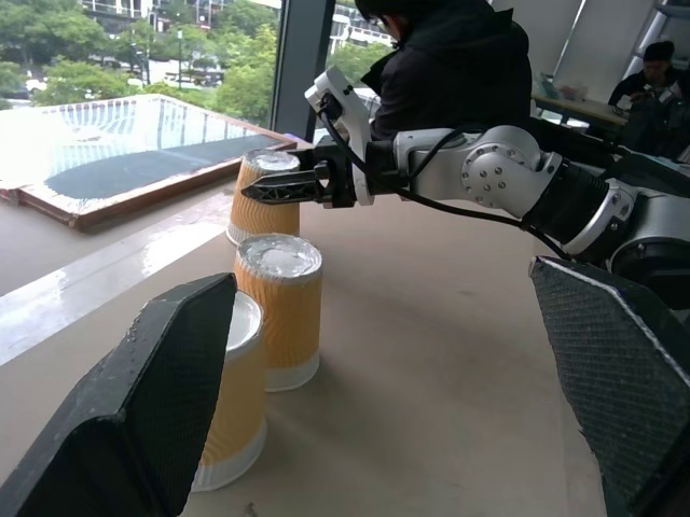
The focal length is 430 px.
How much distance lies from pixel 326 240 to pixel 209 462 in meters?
0.276

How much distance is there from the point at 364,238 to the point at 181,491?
41.2cm

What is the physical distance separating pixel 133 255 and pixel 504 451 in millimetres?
324

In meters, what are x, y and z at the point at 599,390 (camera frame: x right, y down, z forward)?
(0.043, 0.022, 0.071)

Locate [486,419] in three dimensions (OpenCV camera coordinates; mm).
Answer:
(95, 108, 284)

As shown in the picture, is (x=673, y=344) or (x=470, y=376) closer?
(x=673, y=344)

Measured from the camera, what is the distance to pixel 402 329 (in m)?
0.350

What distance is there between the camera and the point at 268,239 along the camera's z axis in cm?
27.0

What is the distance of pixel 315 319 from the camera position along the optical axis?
0.274 m

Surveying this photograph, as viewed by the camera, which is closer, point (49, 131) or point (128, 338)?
point (128, 338)

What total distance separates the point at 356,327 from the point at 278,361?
0.089 m

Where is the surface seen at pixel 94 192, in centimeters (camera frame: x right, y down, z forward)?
(-25.1, -6.8, 41.9)

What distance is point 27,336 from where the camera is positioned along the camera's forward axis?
26.4cm

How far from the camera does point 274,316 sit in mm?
256

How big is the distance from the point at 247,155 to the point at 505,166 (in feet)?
0.737

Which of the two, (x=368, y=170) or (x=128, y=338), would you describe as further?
(x=368, y=170)

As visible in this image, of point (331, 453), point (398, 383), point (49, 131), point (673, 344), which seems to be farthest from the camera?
point (49, 131)

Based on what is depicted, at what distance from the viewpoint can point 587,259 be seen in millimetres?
311

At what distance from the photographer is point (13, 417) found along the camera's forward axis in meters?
0.217

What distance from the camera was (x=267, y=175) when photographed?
36.9 cm

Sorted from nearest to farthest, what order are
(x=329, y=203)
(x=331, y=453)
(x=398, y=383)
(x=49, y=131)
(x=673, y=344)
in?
(x=673, y=344)
(x=331, y=453)
(x=398, y=383)
(x=329, y=203)
(x=49, y=131)

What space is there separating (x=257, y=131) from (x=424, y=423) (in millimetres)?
595

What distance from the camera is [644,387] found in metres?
0.061
